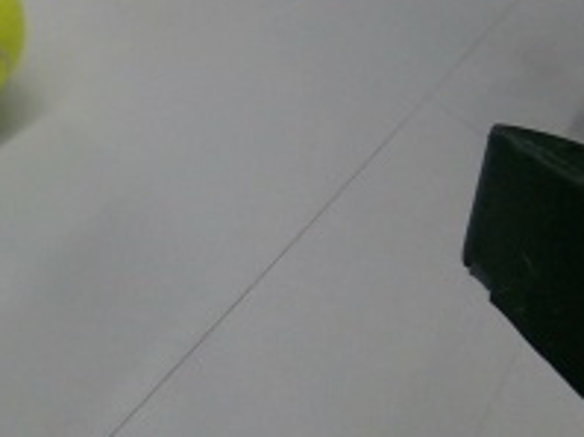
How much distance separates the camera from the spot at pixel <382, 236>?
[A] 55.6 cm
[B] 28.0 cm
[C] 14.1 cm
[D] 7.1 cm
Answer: B
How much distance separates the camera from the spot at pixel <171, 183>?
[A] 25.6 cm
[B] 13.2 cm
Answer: A
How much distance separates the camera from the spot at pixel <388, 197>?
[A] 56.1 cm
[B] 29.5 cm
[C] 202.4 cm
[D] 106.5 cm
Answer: B
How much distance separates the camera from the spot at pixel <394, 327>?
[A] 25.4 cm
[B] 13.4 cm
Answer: A
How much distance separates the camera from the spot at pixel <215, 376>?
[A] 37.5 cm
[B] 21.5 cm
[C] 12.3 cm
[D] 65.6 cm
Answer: B
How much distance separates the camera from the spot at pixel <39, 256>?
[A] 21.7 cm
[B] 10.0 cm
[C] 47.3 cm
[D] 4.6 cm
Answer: A
